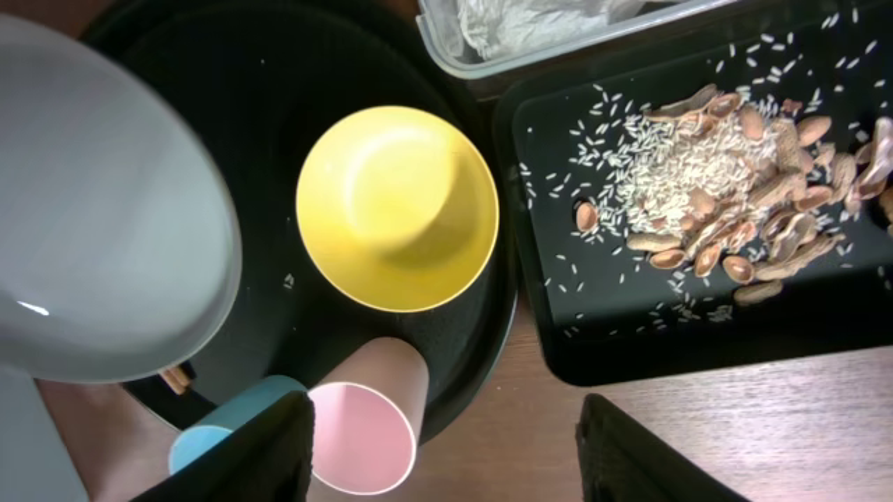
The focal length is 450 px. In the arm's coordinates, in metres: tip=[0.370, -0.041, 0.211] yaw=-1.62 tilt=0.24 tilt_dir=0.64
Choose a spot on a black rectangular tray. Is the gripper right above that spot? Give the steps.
Black rectangular tray: pixel (826, 315)
Going straight down, the gripper lands at: (492, 235)
Gap right in the image ≈ 0.205 m
Gap up in the image ≈ -0.046 m
Image right, in the arm's axes = (cos(yaw), sin(yaw)) = (cos(-1.62), sin(-1.62)) = (-0.049, -0.999)
Image up, in the arm's axes = (-sin(yaw), cos(yaw)) = (0.999, -0.049)
Move = gap right · image right + gap up · image up = 0.205 · (-0.049, -0.999) + (-0.046) · (0.999, -0.049) = (-0.056, -0.203) m
Target = tip + move = (0.370, -0.041) + (-0.056, -0.203) = (0.314, -0.244) m
Distance to move = √((-0.056)² + (-0.203)²) = 0.211 m
Lined up (within 0.02 m)? 0.211 ≥ 0.02, so no
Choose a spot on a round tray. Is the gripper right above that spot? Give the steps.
Round tray: pixel (265, 67)
Going straight down, the gripper lands at: (492, 235)
Gap right in the image ≈ -0.155 m
Gap up in the image ≈ 0.102 m
Image right, in the arm's axes = (cos(yaw), sin(yaw)) = (cos(-1.62), sin(-1.62)) = (-0.049, -0.999)
Image up, in the arm's axes = (-sin(yaw), cos(yaw)) = (0.999, -0.049)
Move = gap right · image right + gap up · image up = -0.155 · (-0.049, -0.999) + 0.102 · (0.999, -0.049) = (0.109, 0.150) m
Target = tip + move = (0.370, -0.041) + (0.109, 0.150) = (0.479, 0.109) m
Distance to move = √(0.109² + 0.150²) = 0.185 m
Lined up (within 0.02 m)? 0.185 ≥ 0.02, so no
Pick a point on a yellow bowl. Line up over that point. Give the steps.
Yellow bowl: pixel (398, 204)
Going straight down, the gripper lands at: (492, 235)
Gap right in the image ≈ -0.065 m
Gap up in the image ≈ 0.014 m
Image right, in the arm's axes = (cos(yaw), sin(yaw)) = (cos(-1.62), sin(-1.62)) = (-0.049, -0.999)
Image up, in the arm's axes = (-sin(yaw), cos(yaw)) = (0.999, -0.049)
Move = gap right · image right + gap up · image up = -0.065 · (-0.049, -0.999) + 0.014 · (0.999, -0.049) = (0.017, 0.064) m
Target = tip + move = (0.370, -0.041) + (0.017, 0.064) = (0.387, 0.023) m
Distance to move = √(0.017² + 0.064²) = 0.066 m
Lined up before moving (within 0.02 m)? 0.066 ≥ 0.02, so no
